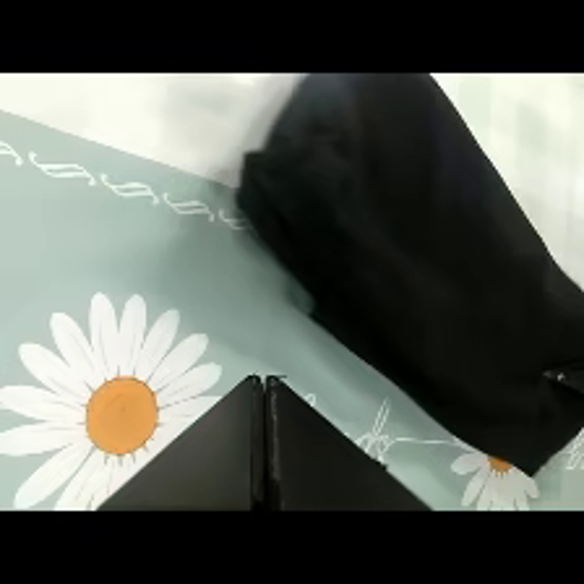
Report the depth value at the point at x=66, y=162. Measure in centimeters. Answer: 30.4 centimeters
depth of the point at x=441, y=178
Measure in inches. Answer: 17.1 inches
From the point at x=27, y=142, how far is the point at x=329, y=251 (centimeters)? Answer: 18.3 centimeters
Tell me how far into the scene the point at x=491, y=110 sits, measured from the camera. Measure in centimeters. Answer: 50.4 centimeters
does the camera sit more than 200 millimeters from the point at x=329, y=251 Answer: yes
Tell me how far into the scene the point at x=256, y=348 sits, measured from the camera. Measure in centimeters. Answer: 36.1 centimeters
